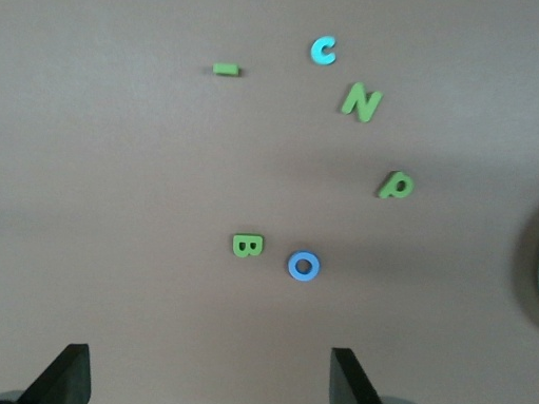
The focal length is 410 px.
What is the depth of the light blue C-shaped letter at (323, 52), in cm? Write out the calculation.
Real size ≈ 2.6 cm
Endpoints: (323, 36), (323, 64)
Size in the image = 64 − 36 = 28 px
Distance = focal length × real size / size in the image = 410 × 2.6 / 28 = 38.1 cm
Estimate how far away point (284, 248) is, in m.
0.446
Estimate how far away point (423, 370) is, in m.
0.469
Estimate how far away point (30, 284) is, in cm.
46.9
